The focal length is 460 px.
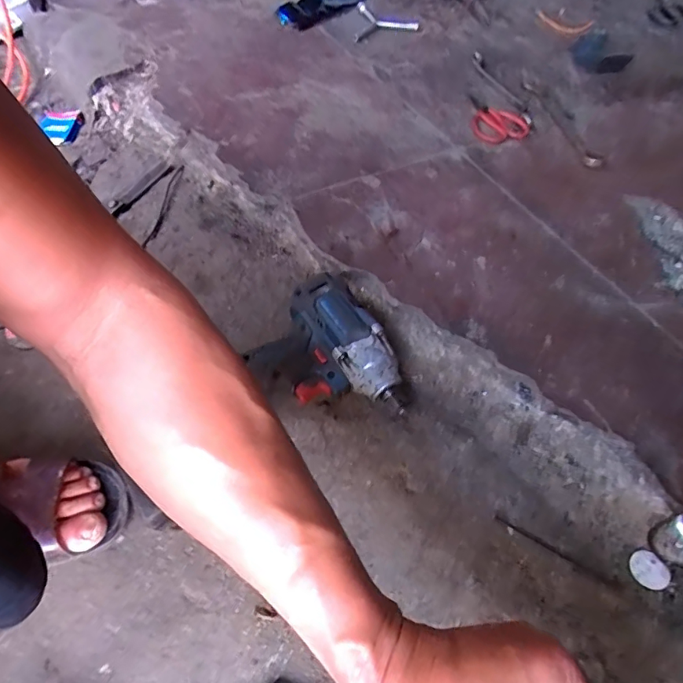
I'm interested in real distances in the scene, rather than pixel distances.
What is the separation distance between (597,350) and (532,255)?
0.132m

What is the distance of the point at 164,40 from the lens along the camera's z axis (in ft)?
2.672

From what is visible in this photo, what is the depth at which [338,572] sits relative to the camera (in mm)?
211

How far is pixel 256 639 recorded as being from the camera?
1.194 feet

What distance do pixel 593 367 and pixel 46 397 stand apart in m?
0.553

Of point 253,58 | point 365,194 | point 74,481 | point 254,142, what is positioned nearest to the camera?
point 74,481

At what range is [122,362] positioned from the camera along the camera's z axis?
21.6cm

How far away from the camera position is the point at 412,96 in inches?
29.56

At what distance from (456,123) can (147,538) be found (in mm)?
674

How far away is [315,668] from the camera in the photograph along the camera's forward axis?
353 millimetres

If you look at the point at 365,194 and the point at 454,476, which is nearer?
the point at 454,476

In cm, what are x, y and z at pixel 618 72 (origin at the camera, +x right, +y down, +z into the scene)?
(43.1, -41.9, 71.8)

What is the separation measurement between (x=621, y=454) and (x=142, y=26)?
102.5 cm

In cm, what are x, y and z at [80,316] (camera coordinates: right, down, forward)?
(-11.7, -1.1, 20.6)

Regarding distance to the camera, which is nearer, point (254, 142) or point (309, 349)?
point (309, 349)

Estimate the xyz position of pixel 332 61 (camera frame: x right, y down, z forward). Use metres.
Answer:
(-0.016, -0.497, 0.819)

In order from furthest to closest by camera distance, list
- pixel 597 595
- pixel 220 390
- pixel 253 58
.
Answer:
pixel 253 58, pixel 597 595, pixel 220 390

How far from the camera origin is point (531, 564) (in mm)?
360

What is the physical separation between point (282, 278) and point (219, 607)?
1.075 ft

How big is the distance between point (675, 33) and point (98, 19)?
3.104ft

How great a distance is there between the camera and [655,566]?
1.170ft

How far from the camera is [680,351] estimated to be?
0.450m
